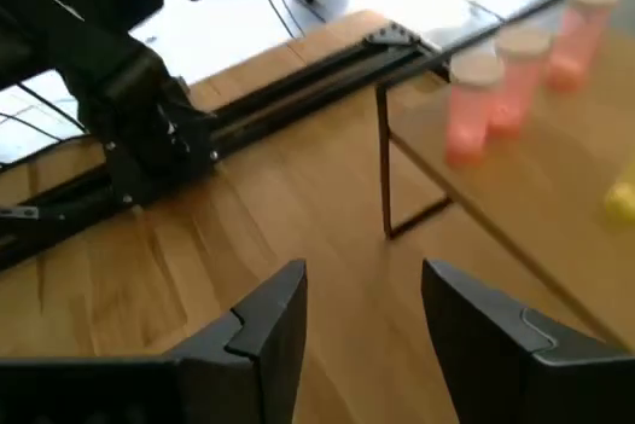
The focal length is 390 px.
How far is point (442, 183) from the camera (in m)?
0.240
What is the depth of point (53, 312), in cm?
39.1
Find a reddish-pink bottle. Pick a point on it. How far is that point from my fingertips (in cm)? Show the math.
Where the fingertips would meet: pixel (372, 274), depth ≈ 10.9 cm
Reddish-pink bottle: pixel (523, 42), depth ≈ 20.4 cm
Forward = object depth - fingertip depth = 20.4 - 10.9 = 9.5 cm
Right of the fingertips ≈ 8.8 cm
Down from the fingertips ≈ -10.5 cm
Distance = √(forward² + right² + down²) = √(9.5² + 8.8² + (-10.5)²) = 16.7 cm
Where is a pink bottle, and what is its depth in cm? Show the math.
Pixel: (582, 15)
Edges: (561, 32), (599, 43)
Apparent size = √((599 - 561)² + (43 - 32)²) = 40 px
Real size ≈ 2.4 cm
Distance from the camera = focal length · real size / apparent size = 390 · 2.4 / 40 = 23.4 cm
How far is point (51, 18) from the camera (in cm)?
33.5
